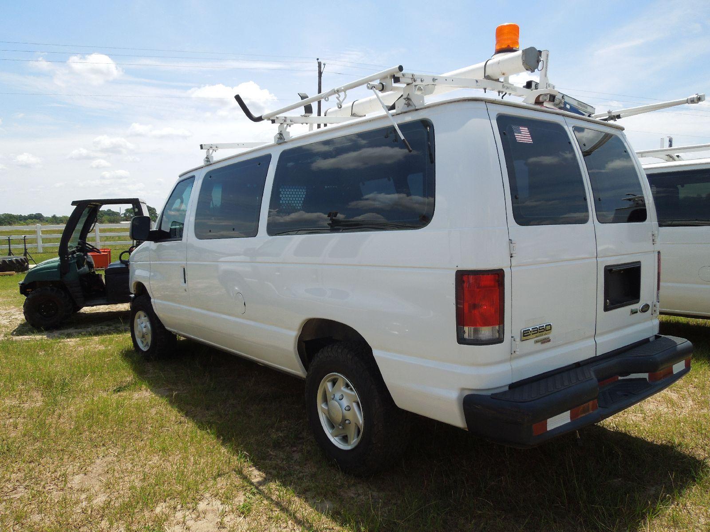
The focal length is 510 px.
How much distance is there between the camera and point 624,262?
320cm

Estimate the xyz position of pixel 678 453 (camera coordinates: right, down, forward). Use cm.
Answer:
(212, 123, 334)

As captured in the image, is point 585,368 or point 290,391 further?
point 290,391

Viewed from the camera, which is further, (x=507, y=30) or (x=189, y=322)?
(x=189, y=322)

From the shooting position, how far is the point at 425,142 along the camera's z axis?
8.95ft

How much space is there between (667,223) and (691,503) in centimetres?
386

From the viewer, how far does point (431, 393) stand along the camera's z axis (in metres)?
2.60

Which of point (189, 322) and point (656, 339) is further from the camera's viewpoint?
point (189, 322)

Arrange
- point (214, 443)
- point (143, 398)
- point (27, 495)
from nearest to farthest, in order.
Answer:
point (27, 495) < point (214, 443) < point (143, 398)

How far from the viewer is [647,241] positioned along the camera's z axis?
134 inches

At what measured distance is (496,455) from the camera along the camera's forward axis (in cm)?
338

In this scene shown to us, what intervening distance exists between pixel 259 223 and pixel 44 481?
2.19 metres

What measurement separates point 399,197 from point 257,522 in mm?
1947

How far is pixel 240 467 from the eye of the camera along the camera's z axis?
3.37 metres

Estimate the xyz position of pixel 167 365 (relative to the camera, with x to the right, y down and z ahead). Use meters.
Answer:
(-2.12, 1.12, 5.76)

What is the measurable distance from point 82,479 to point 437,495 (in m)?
2.25

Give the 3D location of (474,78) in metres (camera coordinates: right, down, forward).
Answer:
(0.87, -1.37, 3.72)

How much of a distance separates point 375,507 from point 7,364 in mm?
4914

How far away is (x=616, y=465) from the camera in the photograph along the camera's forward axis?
3.19 metres

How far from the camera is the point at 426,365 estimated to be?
2.62 m

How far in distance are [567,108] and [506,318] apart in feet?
5.48

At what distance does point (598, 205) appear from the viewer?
3092 millimetres

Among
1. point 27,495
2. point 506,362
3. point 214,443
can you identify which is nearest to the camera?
point 506,362
